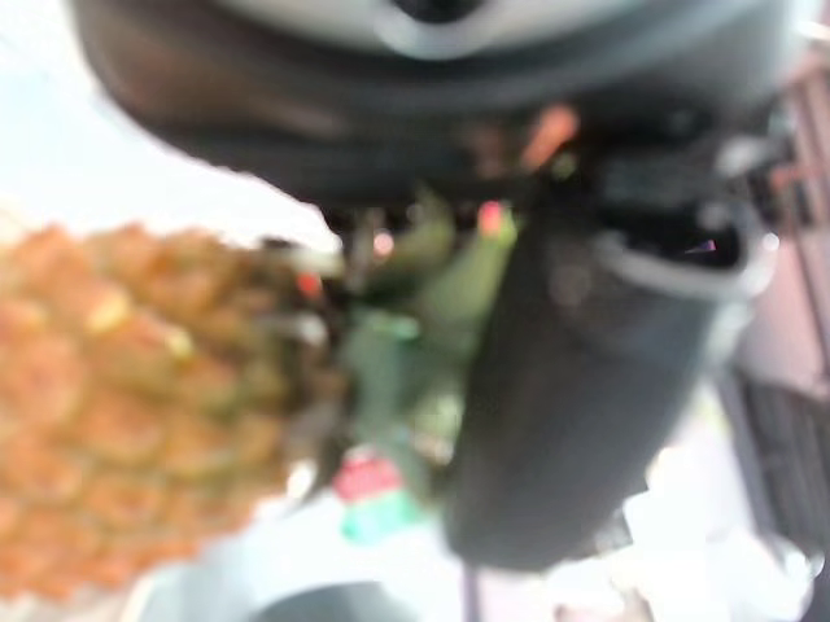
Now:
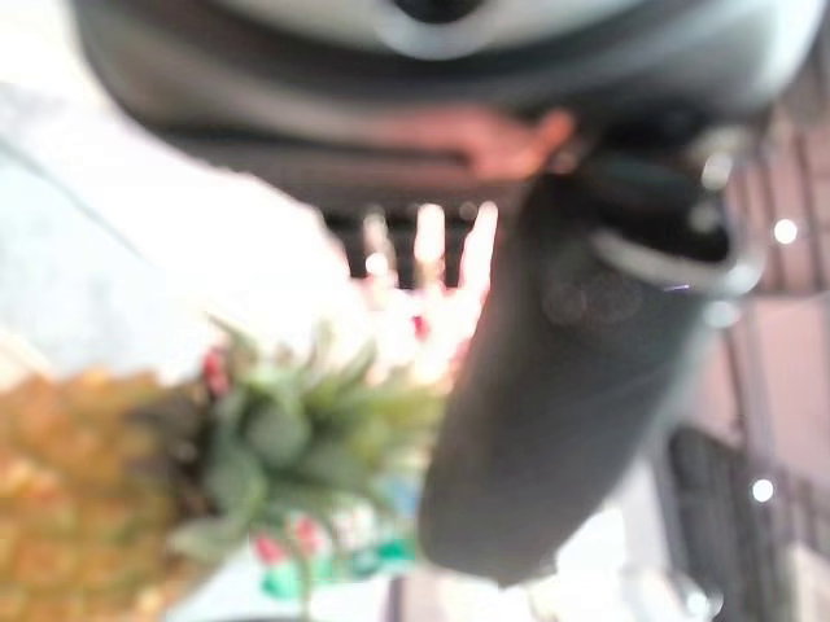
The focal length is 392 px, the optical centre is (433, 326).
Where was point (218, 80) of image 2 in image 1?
on the gripper
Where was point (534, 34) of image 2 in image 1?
on the gripper
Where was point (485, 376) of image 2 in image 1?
moved
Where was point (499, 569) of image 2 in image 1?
on the gripper
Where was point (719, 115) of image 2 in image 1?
on the gripper
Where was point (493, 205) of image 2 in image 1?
on the gripper
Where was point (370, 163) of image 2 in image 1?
on the gripper
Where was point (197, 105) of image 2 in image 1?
on the gripper
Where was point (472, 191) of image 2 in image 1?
on the gripper
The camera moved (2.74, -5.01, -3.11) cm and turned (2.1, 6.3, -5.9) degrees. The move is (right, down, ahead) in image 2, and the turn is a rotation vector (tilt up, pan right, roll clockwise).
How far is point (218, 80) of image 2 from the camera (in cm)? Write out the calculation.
Same point in image 1: it moves with the camera, so can't triangulate
Estimated depth: about 4.9 cm
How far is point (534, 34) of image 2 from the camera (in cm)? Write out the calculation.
Same point in image 1: it moves with the camera, so can't triangulate
Estimated depth: about 4.3 cm
